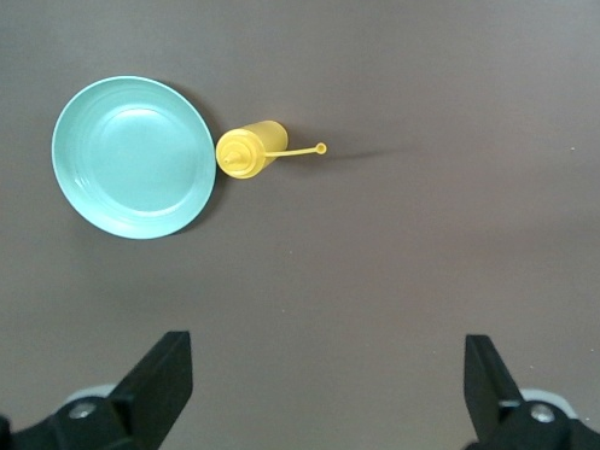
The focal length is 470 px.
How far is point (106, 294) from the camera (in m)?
0.619
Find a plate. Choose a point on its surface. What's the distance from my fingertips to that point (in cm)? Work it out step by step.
Where the fingertips would meet: at (331, 344), depth ~ 16.4 cm
Plate: at (133, 148), depth ~ 57.8 cm
Forward = object depth - fingertip depth = 57.8 - 16.4 = 41.4 cm
Right of the fingertips ~ -27.4 cm
Down from the fingertips ~ -9.1 cm
Straight-line distance = sqrt(forward**2 + right**2 + down**2) = sqrt(41.4**2 + (-27.4)**2 + (-9.1)**2) = 50.5 cm
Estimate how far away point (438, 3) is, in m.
0.550
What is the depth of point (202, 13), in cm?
55.3
